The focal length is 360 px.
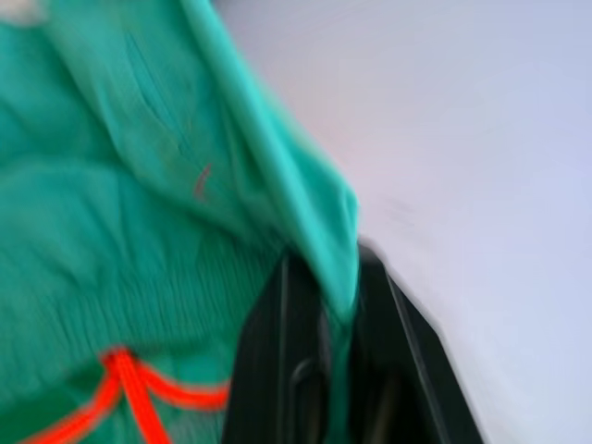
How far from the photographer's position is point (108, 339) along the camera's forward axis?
9.3cm

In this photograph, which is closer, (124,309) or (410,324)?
(410,324)

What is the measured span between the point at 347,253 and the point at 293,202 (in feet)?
0.050

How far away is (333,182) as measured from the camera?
7.8 centimetres

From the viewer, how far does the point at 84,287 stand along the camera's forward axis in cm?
9.5

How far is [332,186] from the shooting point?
0.256 ft

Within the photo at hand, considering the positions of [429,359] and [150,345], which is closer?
[429,359]

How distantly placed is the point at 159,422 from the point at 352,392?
0.053 metres

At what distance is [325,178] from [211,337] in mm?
51

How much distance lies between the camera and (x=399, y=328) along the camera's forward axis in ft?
0.212

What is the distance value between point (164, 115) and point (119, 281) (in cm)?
4.8

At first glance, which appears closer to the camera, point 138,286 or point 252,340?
point 252,340

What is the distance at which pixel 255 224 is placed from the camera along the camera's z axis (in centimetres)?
9.1

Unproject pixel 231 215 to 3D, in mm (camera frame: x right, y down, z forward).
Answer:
(-16, -1, 94)

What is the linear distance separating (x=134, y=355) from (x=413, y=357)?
7.0 cm

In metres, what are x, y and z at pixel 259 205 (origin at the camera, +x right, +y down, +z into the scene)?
(-0.008, -0.003, 0.087)

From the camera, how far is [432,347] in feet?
0.209

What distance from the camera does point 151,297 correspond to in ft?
0.313

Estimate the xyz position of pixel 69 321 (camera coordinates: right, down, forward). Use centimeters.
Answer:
(-5.8, 2.6, 9.3)

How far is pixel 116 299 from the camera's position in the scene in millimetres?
95
